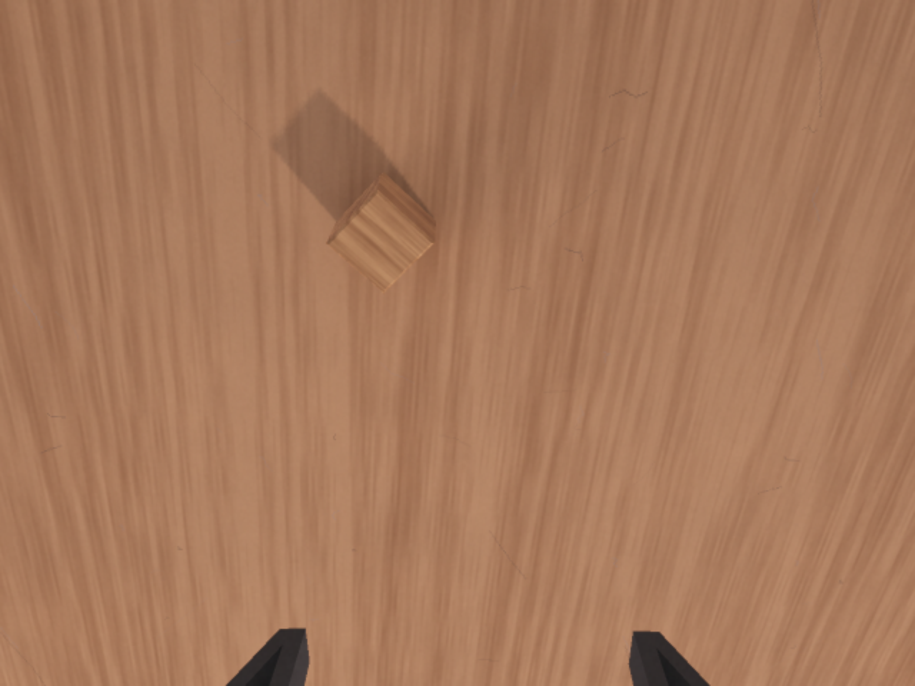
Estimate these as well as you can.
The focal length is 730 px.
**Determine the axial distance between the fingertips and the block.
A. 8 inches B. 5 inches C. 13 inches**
A

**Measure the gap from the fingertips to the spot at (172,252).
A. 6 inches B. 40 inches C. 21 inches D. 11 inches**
D

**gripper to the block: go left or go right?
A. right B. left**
B

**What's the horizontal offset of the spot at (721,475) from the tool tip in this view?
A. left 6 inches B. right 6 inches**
B

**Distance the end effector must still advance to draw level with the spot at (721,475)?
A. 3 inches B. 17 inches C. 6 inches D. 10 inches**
D

